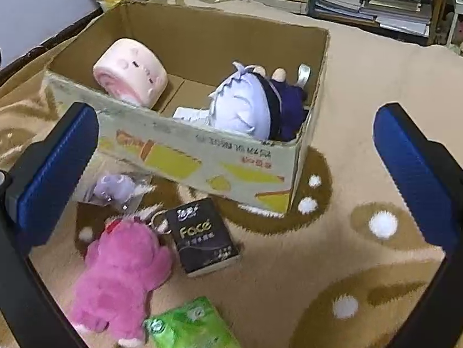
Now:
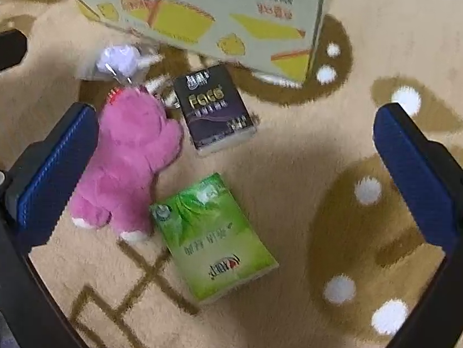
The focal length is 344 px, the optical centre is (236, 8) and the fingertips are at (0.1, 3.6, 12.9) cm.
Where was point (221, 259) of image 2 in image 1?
out of view
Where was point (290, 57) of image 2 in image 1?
[272, 194]
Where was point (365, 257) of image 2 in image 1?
out of view
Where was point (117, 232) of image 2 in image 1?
[114, 338]
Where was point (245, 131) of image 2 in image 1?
[230, 259]
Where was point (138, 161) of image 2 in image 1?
[133, 282]
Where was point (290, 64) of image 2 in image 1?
[273, 199]
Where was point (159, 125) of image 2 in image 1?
[152, 253]
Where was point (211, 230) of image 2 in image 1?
[199, 342]
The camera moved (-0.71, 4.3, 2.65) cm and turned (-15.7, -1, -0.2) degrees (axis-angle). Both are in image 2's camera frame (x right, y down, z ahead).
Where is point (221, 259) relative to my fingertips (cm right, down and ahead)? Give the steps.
Match in image 1: out of view, so can't triangulate
Depth by eye ≈ 15.8 cm
Right of the camera ≈ -0.8 cm
Down from the camera ≈ 14.2 cm
Offset = (right, down, depth) - fingertips = (-0.8, 14.2, 15.8) - (0.1, 3.6, 12.9) = (-0.9, 10.6, 2.9) cm
Would closing now pinch that exact spot? no
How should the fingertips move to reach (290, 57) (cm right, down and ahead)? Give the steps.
Match in image 1: (272, 194)
Lens distortion: too large to triangulate
Depth by eye ≈ 25.8 cm
Right of the camera = (x - centre x) × depth / focal length = (290 - 236) × 25.8 / 344 = 4.0 cm
Down from the camera = (y - centre y) × depth / focal length = (57 - 8) × 25.8 / 344 = 3.7 cm
Offset = (right, down, depth) - fingertips = (4.0, 3.7, 25.8) - (0.1, 3.6, 12.9) = (3.9, 0.1, 12.9) cm
Would closing now pinch that exact spot? no
